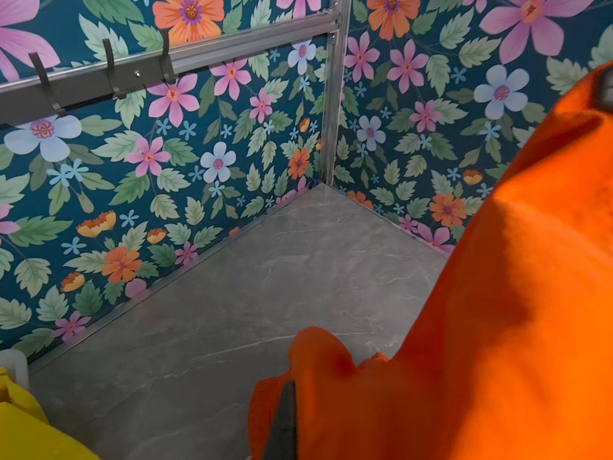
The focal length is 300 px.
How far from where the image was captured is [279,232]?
76.4 cm

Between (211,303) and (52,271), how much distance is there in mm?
272

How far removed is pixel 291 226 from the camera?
78.1 cm

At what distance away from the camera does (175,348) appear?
55.7cm

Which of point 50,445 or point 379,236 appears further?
point 379,236

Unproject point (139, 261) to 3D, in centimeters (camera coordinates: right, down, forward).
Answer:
(-34.8, 6.1, 62.0)

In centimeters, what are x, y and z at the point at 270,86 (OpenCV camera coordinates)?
(-7.9, -29.5, 65.2)

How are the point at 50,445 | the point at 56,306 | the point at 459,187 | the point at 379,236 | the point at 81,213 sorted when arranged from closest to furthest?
1. the point at 50,445
2. the point at 81,213
3. the point at 56,306
4. the point at 459,187
5. the point at 379,236

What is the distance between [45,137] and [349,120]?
0.642 m

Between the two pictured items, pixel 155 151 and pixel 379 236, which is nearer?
pixel 155 151

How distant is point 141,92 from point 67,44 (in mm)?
106

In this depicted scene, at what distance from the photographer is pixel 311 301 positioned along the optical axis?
0.630 m

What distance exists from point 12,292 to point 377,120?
78.8 centimetres

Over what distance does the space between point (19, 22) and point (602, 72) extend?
0.536 m

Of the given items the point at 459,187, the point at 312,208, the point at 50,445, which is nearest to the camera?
the point at 50,445

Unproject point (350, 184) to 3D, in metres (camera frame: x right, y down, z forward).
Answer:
(0.134, -0.130, 0.925)

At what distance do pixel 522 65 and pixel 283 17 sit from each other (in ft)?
1.451

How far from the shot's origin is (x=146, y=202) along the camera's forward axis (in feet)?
1.883

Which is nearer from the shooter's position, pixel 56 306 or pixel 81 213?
pixel 81 213

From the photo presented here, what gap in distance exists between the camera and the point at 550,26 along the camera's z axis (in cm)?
45.9

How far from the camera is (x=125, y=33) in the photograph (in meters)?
0.423

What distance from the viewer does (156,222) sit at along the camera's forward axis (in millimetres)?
608

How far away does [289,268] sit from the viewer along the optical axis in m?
0.688
